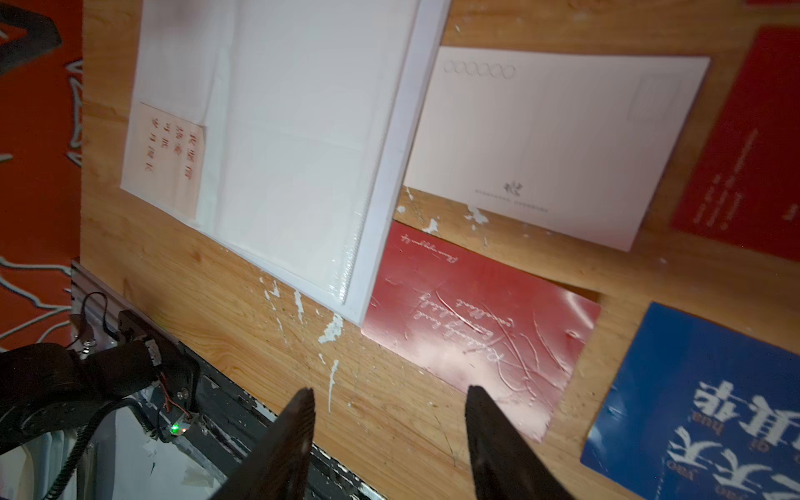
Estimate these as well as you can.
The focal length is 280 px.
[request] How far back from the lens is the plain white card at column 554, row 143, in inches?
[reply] Its depth is about 6.7 in.
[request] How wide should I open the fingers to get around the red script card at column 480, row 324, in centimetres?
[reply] roughly 9.2 cm
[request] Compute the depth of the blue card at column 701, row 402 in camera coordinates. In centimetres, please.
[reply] It's roughly 14.7 cm from the lens.
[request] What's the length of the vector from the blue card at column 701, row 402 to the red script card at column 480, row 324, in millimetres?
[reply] approx 115 mm
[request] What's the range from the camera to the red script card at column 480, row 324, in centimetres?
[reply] 19.6 cm or so.
